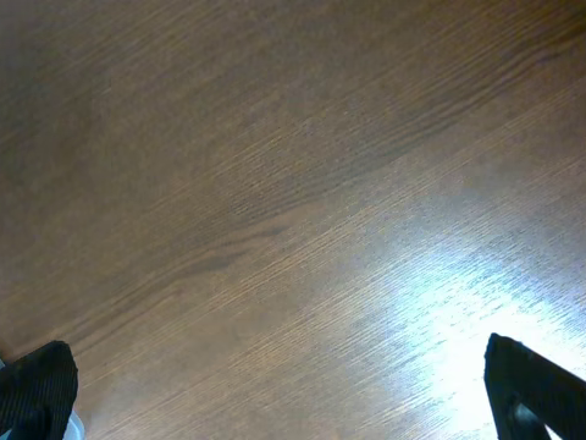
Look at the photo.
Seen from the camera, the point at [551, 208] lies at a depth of 0.34 m.
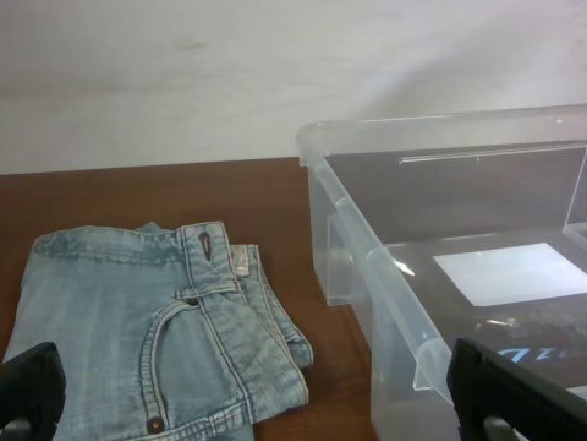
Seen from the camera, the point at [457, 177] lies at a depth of 0.40 m.
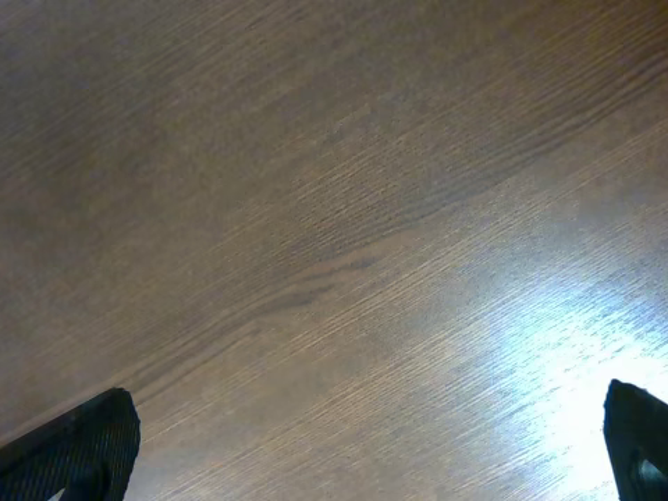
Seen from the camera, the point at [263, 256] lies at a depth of 0.33 m.
